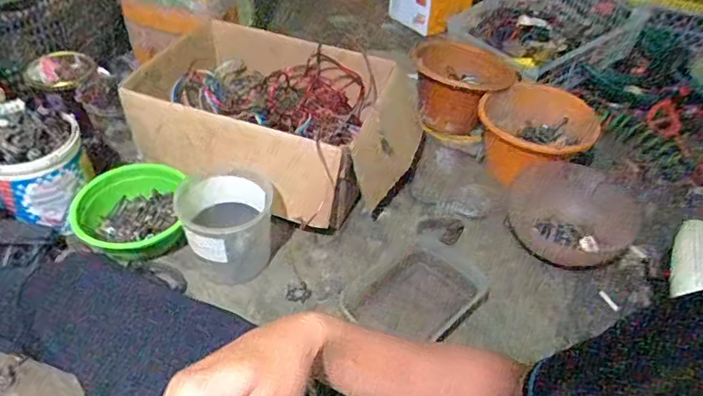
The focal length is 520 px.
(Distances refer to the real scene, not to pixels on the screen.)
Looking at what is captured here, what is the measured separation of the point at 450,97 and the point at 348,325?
925 mm

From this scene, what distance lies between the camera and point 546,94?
3.812 feet

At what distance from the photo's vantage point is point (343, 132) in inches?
47.08

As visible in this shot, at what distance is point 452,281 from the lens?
97.8 cm

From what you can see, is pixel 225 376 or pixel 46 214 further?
pixel 46 214

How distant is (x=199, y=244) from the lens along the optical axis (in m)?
0.884

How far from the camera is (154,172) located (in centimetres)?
106.5

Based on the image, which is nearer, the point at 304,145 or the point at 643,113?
the point at 304,145

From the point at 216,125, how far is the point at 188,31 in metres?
0.510

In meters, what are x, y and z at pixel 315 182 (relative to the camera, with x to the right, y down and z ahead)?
(-0.068, -0.030, 0.969)

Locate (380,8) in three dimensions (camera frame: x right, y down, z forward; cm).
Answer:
(9.4, -61.6, 169.0)

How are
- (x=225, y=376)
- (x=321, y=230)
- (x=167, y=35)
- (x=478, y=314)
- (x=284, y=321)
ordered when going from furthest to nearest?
(x=167, y=35)
(x=321, y=230)
(x=478, y=314)
(x=284, y=321)
(x=225, y=376)

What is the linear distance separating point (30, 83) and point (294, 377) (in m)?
1.114

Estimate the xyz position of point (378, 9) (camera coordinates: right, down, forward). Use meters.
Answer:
(0.088, -0.615, 1.700)

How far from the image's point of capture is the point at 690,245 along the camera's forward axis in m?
0.806

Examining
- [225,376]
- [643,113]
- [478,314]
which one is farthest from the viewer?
[643,113]

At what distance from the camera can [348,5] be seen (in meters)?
1.703

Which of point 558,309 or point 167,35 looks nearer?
point 558,309

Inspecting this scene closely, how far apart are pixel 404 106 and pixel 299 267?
48.3 cm

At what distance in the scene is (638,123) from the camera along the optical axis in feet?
4.053

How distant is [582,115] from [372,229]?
1.812 feet

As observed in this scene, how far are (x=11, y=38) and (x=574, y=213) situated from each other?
1291 millimetres

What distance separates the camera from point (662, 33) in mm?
1482
